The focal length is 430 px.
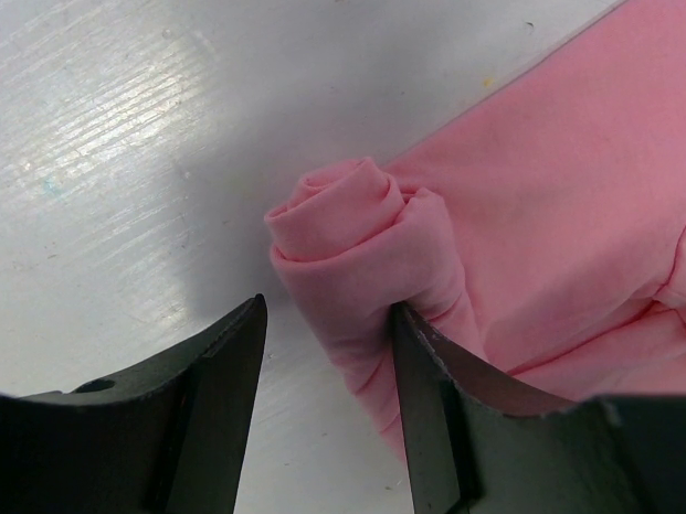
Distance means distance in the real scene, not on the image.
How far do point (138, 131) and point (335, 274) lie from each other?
0.075 meters

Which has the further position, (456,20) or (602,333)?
(602,333)

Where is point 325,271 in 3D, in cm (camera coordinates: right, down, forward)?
(-0.6, 0.5, 14.2)

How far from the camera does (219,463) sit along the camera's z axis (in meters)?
0.098

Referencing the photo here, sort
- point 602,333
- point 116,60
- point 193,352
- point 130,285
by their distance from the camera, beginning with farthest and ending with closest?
1. point 602,333
2. point 130,285
3. point 116,60
4. point 193,352

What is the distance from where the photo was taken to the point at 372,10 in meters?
0.131

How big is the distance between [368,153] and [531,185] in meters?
0.065

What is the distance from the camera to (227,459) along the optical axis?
0.105m

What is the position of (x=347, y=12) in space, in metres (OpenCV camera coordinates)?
(0.001, -0.074, 0.130)

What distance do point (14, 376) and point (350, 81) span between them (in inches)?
6.07

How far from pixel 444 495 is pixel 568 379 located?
149 millimetres

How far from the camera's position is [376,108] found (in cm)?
14.3

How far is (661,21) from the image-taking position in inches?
5.87

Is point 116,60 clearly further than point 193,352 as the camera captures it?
Yes

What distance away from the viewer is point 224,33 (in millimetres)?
126

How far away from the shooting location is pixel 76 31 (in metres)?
0.118

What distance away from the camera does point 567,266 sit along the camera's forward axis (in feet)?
0.582

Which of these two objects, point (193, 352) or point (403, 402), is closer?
point (193, 352)

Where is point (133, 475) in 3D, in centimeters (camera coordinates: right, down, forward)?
(-3.0, 3.2, 6.2)

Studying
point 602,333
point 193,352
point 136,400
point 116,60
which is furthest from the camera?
point 602,333

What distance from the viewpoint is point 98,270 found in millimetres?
143

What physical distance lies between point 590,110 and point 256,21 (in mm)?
121

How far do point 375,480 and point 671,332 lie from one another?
15.4 cm
